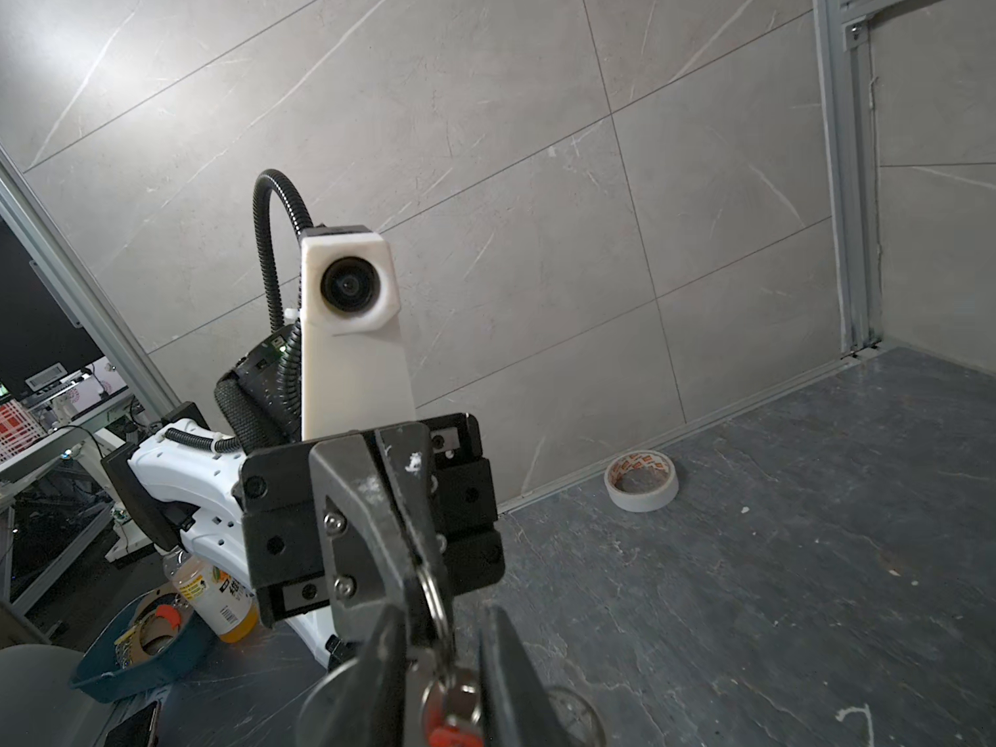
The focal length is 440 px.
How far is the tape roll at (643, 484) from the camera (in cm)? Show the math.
Physical span: about 8.7 cm
Edges: (633, 452), (650, 510)
Apparent span = sqrt((650 - 633)^2 + (510 - 452)^2) = 60 px
Depth = focal length * physical span / apparent span = 440 * 8.7 / 60 = 63.8 cm
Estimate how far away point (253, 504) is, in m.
0.163
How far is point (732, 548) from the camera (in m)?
0.486
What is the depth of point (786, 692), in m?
0.367
